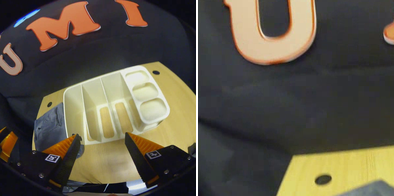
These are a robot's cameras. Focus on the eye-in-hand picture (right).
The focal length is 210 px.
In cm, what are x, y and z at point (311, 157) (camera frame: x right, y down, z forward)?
(5.0, 25.3, 78.5)

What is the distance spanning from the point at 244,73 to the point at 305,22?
0.277m

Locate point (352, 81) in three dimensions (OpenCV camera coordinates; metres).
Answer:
(0.169, -0.056, 0.625)

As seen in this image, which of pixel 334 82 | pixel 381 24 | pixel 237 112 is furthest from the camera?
pixel 237 112

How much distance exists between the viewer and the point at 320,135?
751 millimetres

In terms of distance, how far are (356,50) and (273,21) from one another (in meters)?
0.275

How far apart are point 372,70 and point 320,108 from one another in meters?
0.220

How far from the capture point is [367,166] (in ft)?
2.011

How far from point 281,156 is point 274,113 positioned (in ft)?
0.711

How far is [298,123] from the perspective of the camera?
74.9 centimetres

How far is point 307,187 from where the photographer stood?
62.7 centimetres

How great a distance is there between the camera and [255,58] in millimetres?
670

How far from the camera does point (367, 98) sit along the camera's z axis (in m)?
0.634

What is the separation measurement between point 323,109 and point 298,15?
0.348 metres

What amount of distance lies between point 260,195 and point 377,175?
541 mm

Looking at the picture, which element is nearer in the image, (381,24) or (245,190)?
(381,24)

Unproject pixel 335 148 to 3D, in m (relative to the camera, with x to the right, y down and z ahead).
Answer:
(0.144, 0.211, 0.758)

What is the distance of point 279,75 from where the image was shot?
0.688 meters

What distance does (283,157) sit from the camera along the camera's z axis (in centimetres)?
83.8

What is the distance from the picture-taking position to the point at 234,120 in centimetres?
81.7

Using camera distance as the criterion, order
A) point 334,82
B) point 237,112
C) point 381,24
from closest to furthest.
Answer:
point 381,24 < point 334,82 < point 237,112

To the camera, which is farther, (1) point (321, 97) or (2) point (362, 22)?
(1) point (321, 97)

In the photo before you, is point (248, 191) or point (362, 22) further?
point (248, 191)
